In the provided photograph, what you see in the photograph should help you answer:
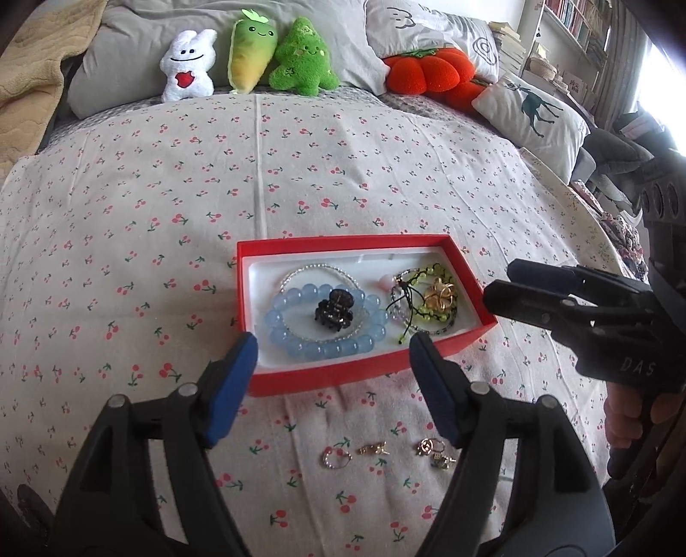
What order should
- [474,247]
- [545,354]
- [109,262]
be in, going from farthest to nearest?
1. [474,247]
2. [545,354]
3. [109,262]

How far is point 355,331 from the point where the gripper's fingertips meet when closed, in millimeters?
37

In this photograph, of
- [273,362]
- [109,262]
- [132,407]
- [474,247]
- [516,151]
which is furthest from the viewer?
[516,151]

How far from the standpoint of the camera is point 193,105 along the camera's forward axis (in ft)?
1.028

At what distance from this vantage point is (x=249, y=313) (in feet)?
0.499

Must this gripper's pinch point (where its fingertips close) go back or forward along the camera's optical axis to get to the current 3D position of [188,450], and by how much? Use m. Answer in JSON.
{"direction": "back", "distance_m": 0.083}

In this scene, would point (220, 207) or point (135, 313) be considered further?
point (220, 207)

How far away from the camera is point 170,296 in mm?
182

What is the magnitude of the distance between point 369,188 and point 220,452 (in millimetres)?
310

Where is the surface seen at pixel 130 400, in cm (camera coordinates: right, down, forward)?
(-14.1, 9.2, 12.8)

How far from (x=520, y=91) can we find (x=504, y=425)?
982 mm

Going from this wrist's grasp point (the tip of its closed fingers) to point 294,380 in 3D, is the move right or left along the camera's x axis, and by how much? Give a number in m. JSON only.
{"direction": "left", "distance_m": 0.020}

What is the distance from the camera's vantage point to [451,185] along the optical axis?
1.237ft

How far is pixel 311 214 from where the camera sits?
263mm

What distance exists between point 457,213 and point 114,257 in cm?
41.2

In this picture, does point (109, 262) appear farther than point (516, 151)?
No

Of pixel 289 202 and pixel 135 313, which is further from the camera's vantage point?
pixel 289 202

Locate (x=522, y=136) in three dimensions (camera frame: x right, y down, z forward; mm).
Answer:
(573, -400, 563)

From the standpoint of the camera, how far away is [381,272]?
0.659 ft

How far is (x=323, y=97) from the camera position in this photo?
497mm

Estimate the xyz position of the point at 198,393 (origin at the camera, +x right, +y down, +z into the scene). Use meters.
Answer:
(-0.042, 0.039, 0.069)

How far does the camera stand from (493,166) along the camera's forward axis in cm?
42.7

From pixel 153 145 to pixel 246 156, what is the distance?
14.2 cm

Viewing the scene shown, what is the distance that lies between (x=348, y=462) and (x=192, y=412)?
0.415 ft

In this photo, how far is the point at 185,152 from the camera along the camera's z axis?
0.924 feet

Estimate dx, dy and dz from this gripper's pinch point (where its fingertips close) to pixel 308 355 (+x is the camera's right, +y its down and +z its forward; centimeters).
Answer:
(-1.3, 1.5, 1.6)

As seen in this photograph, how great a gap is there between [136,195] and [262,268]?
20.9 centimetres
